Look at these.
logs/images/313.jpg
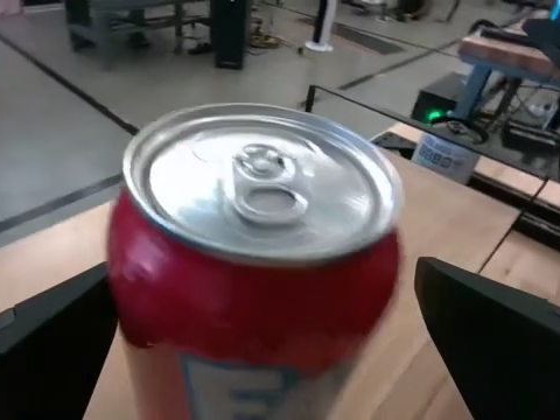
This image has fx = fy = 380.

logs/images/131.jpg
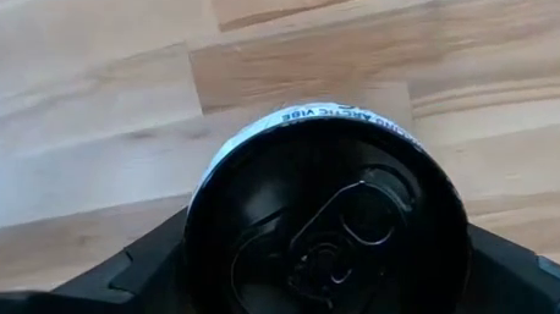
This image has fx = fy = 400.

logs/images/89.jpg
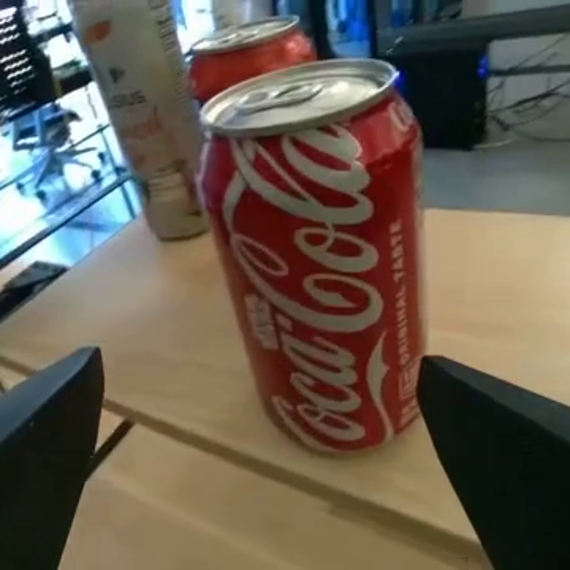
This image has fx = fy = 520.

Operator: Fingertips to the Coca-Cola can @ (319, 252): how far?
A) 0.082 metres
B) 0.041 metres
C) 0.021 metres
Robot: B
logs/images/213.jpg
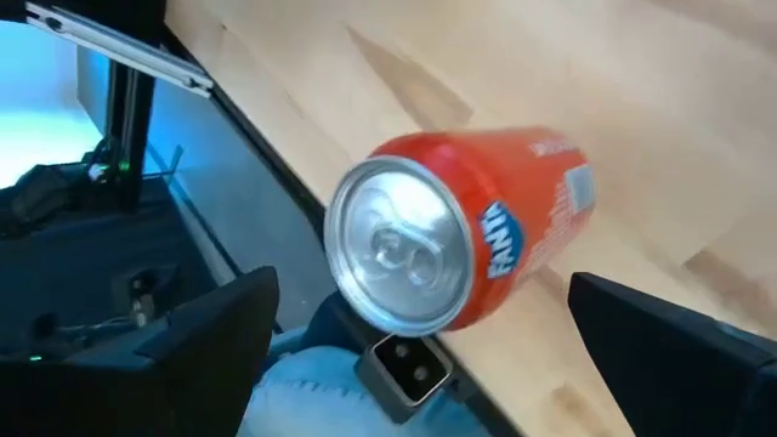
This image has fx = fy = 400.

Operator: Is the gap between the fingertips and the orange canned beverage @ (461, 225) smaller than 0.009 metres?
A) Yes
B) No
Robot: B
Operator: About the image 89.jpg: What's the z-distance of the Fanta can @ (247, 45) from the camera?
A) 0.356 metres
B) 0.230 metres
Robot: B
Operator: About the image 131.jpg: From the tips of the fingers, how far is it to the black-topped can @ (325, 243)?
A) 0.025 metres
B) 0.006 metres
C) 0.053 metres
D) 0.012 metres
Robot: A
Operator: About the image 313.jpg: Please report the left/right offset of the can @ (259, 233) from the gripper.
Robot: 0.005 metres left
